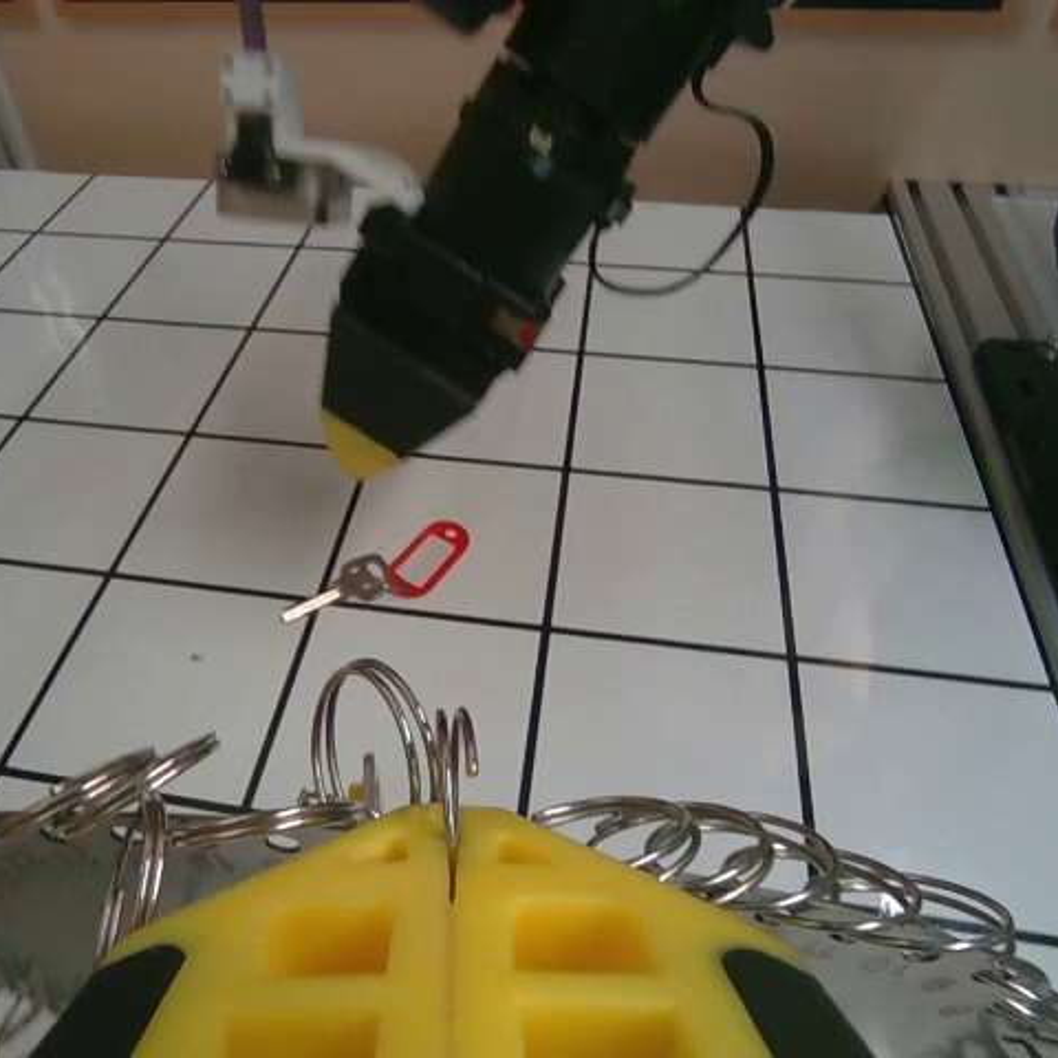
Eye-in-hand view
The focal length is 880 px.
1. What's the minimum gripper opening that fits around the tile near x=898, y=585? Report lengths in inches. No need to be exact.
4 inches
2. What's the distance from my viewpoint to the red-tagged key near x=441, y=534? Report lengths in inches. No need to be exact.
16 inches
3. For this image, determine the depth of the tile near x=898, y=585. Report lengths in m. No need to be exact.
0.38 meters
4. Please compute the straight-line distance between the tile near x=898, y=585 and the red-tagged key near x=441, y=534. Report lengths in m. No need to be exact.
0.20 meters
